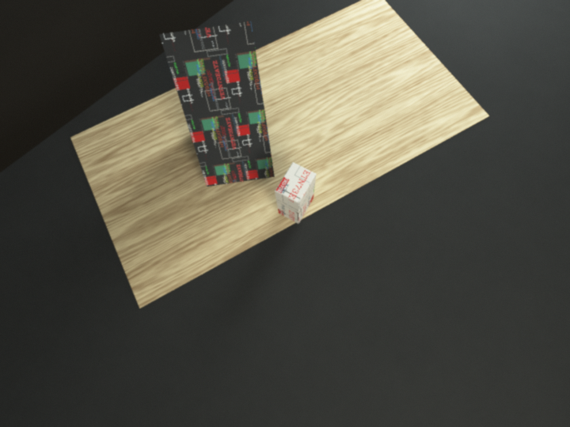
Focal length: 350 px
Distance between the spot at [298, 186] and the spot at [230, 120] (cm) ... 12
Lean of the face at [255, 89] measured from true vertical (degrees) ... 31
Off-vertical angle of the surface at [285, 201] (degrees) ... 1
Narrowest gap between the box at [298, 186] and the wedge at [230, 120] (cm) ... 3
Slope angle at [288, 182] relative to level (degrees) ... 0
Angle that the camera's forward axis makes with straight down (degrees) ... 19
